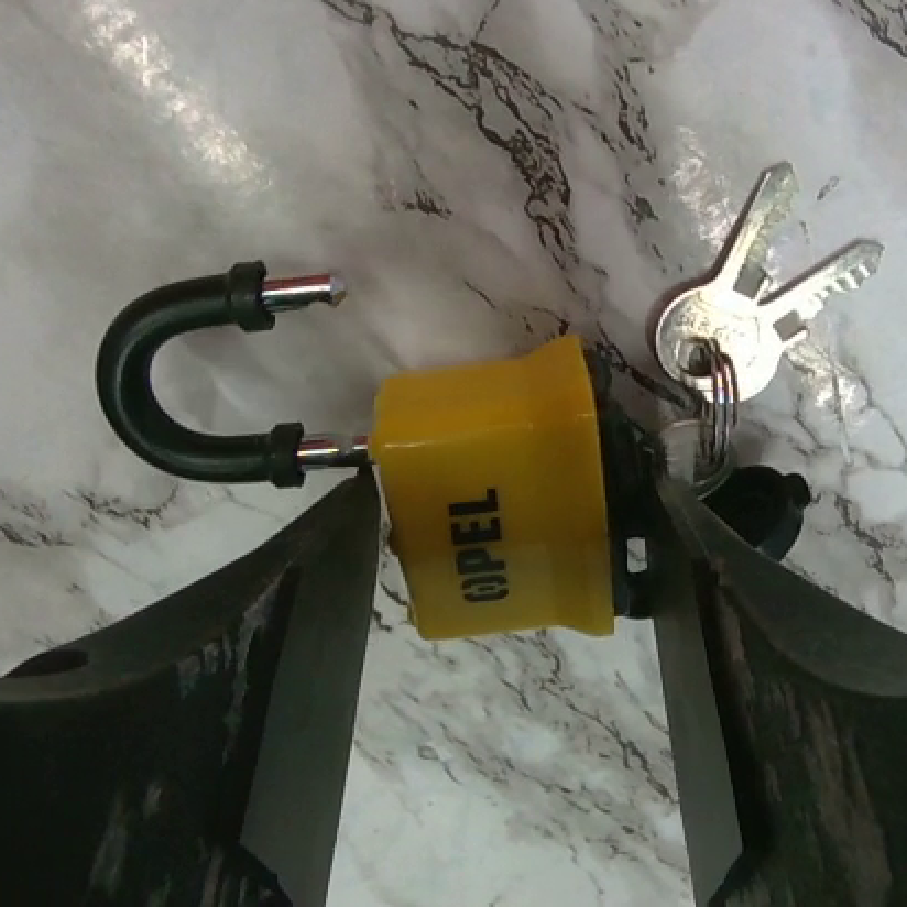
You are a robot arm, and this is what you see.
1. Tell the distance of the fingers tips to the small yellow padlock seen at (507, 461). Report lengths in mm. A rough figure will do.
The small yellow padlock seen at (507, 461) lies roughly 22 millimeters from the fingertips.
